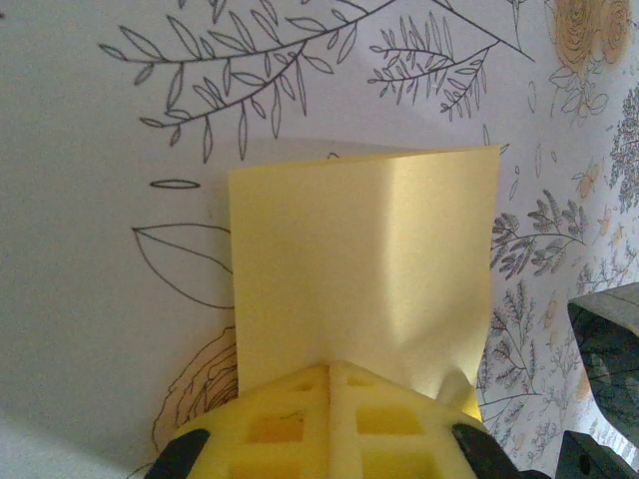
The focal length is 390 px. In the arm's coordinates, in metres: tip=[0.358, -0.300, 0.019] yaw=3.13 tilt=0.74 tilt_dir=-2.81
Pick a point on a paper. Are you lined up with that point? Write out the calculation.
Paper: at (359, 249)
Spot straight below the gripper: (325, 379)
Gap right in the picture ≈ 0.008 m
Gap up in the picture ≈ 0.032 m
Picture right, in the arm's axes = (cos(yaw), sin(yaw)) = (cos(3.13), sin(3.13)) = (-1.000, 0.012)
Picture up, in the arm's axes = (-sin(yaw), cos(yaw)) = (-0.012, -1.000)
Move = gap right · picture right + gap up · picture up = 0.008 · (-1.000, 0.012) + 0.032 · (-0.012, -1.000) = (-0.008, -0.032) m
New position = tip + move = (0.358, -0.300) + (-0.008, -0.032) = (0.350, -0.332) m
Distance to move = √((-0.008)² + (-0.032)²) = 0.033 m
Lined up (within 0.02 m)? 0.033 ≥ 0.02, so no
